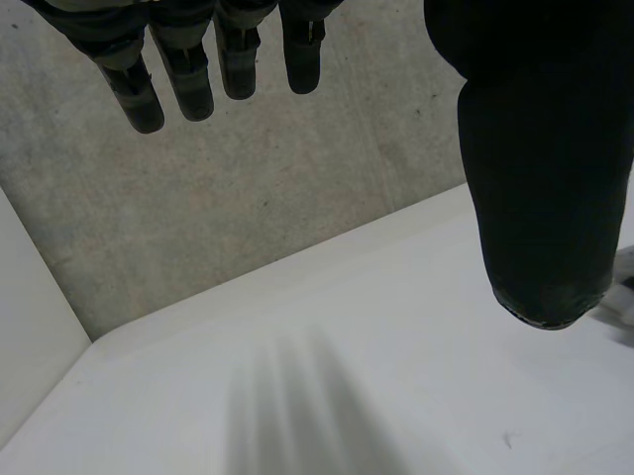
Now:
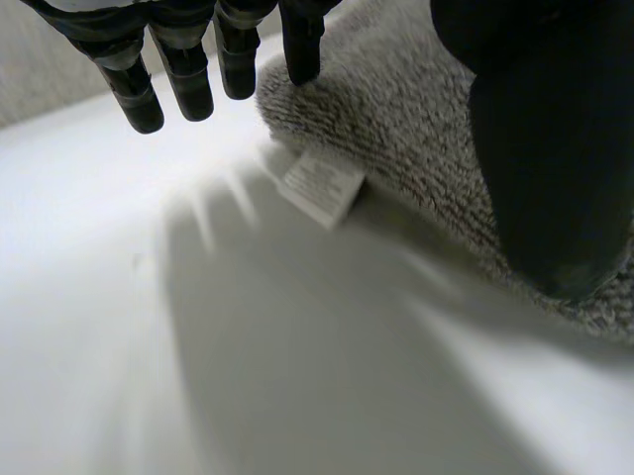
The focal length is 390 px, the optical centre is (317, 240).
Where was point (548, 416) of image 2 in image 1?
out of view
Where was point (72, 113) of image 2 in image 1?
[275, 270]
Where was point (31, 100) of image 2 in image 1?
[242, 261]
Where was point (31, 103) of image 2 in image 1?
[241, 263]
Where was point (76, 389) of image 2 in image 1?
out of view
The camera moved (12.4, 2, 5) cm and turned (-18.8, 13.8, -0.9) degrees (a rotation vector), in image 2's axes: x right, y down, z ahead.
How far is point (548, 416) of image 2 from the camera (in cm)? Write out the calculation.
Same point in image 1: out of view, so can't triangulate
Estimated depth ≈ 19.9 cm
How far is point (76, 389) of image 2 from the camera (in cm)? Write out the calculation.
Same point in image 1: out of view, so can't triangulate
Estimated depth ≈ 24.7 cm
